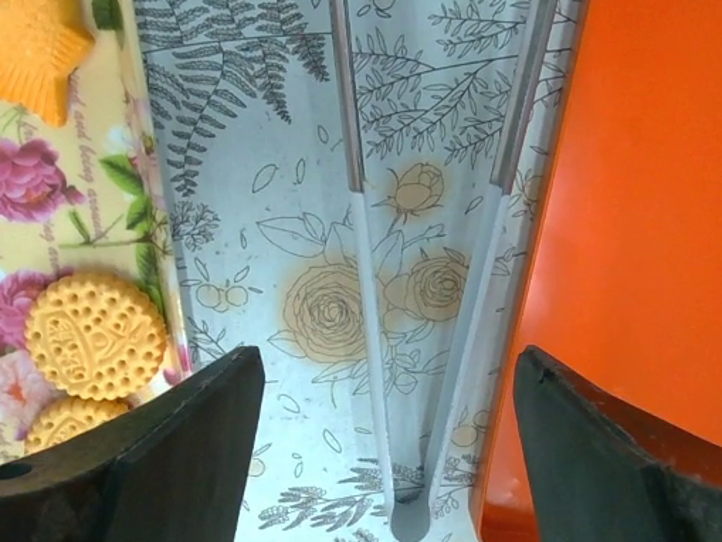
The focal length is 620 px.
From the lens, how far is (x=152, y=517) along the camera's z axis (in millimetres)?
84

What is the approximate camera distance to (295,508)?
26.4cm

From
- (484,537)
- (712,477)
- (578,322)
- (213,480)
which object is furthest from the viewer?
(484,537)

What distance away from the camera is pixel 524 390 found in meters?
0.136

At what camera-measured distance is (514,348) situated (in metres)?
0.241

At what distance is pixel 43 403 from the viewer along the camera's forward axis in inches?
9.40

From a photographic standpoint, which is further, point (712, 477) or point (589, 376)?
point (589, 376)

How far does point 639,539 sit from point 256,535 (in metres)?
0.226

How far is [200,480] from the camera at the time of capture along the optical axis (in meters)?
0.104

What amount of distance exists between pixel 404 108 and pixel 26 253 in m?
0.143

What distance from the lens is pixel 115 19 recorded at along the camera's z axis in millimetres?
198

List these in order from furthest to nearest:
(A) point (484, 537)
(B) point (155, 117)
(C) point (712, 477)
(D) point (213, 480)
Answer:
1. (A) point (484, 537)
2. (B) point (155, 117)
3. (D) point (213, 480)
4. (C) point (712, 477)

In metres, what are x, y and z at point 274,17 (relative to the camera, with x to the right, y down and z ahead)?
(-0.028, -0.084, 0.207)

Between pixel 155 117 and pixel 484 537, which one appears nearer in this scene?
pixel 155 117

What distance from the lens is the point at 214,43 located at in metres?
0.208

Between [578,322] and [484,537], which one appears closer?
[578,322]

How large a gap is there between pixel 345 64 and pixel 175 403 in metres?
0.144

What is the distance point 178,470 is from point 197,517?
14 millimetres

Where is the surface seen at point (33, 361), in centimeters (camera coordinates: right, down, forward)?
(-11.7, 3.2, 22.2)

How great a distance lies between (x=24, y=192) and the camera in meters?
0.215

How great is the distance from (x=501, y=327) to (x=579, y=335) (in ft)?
0.108

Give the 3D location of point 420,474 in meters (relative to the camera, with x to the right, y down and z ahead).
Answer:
(0.026, 0.088, 0.261)
